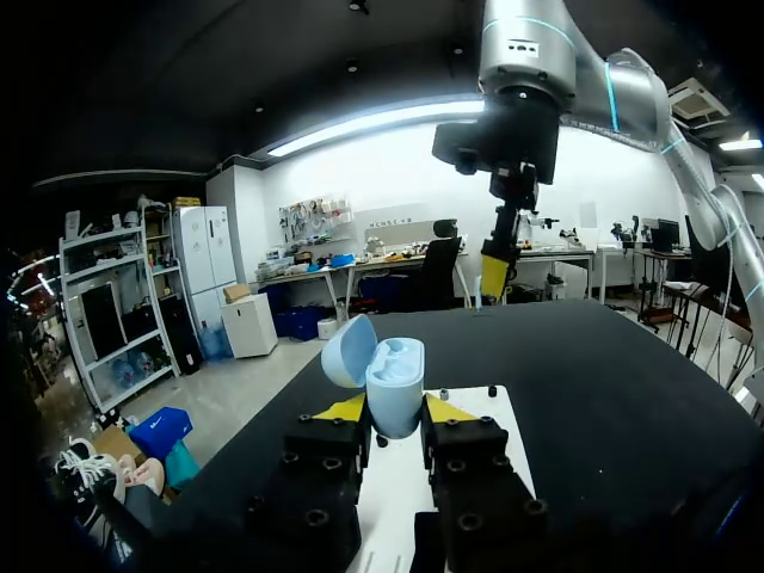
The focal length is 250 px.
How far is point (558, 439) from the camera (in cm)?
19.0
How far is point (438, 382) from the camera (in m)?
0.345
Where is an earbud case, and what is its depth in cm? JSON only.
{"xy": [394, 379], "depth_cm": 9.8}
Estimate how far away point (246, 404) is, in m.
1.528
